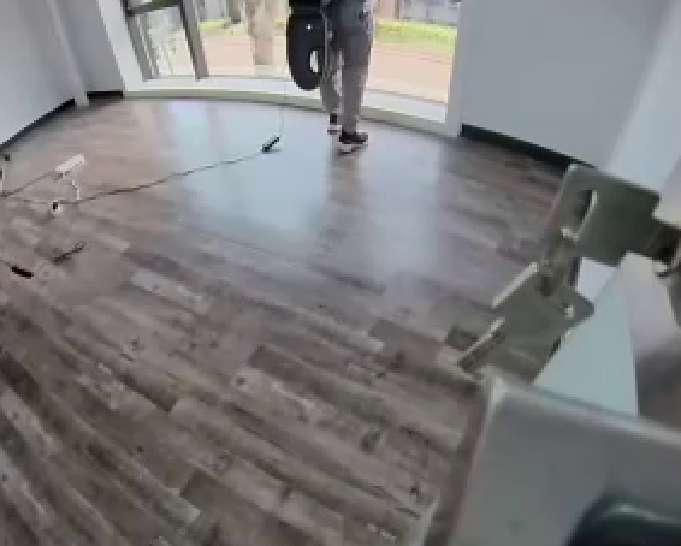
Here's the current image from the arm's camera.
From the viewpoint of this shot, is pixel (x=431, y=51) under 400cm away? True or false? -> True
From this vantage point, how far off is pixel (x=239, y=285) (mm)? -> Roughly 1570mm.
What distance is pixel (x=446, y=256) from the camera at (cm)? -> 163.7cm or so.
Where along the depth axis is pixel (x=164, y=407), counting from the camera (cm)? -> It's roughly 116.6cm from the lens.
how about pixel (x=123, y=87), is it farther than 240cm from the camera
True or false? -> True
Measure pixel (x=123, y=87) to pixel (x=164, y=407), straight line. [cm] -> Estimated: 390.6cm.
